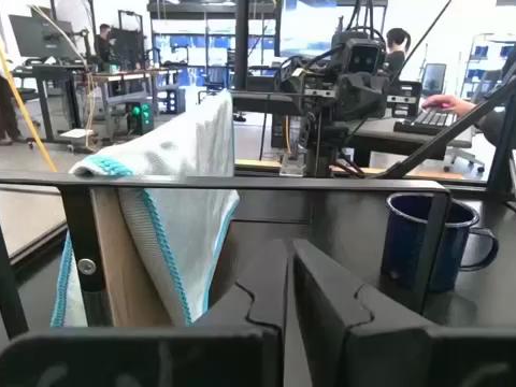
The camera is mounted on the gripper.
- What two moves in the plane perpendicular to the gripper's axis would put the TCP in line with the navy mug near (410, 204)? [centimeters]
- Move the gripper 18.4 centimeters right and 10.7 centimeters down.
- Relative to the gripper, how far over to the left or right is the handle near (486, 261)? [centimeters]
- That's 27.9 centimeters right.
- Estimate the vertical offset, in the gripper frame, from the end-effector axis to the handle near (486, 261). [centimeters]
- In the gripper's frame, the vertical correction needed to align with the handle near (486, 261) is 17.1 centimeters down.
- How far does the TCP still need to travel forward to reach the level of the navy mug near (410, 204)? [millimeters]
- 322 millimeters or so.
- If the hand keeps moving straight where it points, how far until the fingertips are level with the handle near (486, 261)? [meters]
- Approximately 0.289 meters.
